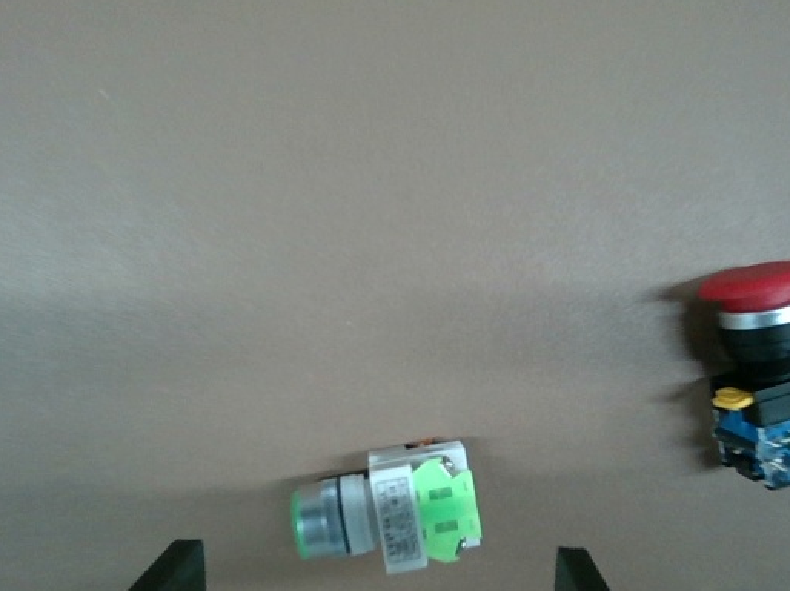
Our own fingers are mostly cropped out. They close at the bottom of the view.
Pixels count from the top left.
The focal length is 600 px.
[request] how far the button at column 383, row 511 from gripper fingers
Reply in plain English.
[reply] Distance from the fingertips to the button at column 383, row 511: 3 cm.
